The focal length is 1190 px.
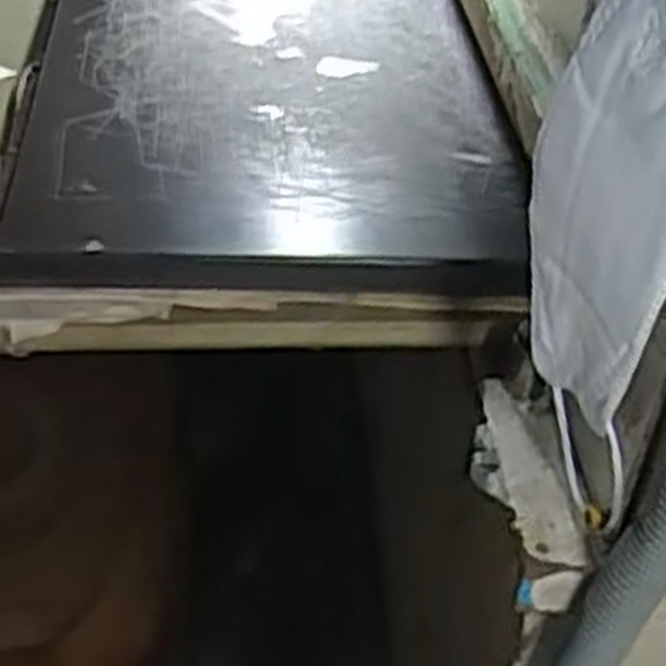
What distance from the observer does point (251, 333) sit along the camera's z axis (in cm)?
60.0

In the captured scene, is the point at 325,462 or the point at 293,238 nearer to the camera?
the point at 293,238

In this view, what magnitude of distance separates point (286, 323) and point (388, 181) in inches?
4.74

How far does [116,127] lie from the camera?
68.6 cm

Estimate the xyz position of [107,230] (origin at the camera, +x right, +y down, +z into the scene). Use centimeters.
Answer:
(-11.5, -5.2, 60.0)

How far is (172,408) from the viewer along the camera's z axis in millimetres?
1648

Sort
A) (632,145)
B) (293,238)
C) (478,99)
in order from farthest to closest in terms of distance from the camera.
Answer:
1. (478,99)
2. (293,238)
3. (632,145)

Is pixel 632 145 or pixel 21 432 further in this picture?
pixel 21 432

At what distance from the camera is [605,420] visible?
475mm

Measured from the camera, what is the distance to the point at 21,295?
23.03 inches

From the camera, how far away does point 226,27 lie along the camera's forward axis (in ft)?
2.72

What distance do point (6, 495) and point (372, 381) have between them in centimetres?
53.2

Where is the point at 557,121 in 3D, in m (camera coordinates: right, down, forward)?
(0.084, -0.080, 0.450)

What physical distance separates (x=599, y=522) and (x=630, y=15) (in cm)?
21.1

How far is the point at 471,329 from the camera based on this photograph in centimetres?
61.3

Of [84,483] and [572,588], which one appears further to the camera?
[84,483]

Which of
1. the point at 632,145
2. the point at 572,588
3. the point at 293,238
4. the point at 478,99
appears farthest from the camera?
the point at 478,99

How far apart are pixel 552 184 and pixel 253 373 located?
117.6 centimetres

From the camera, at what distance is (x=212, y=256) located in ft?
1.94

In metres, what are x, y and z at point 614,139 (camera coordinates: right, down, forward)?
(0.101, -0.070, 0.433)

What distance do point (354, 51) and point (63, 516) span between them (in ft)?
3.40

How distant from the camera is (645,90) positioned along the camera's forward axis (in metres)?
0.42

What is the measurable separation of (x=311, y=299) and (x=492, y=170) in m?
0.14
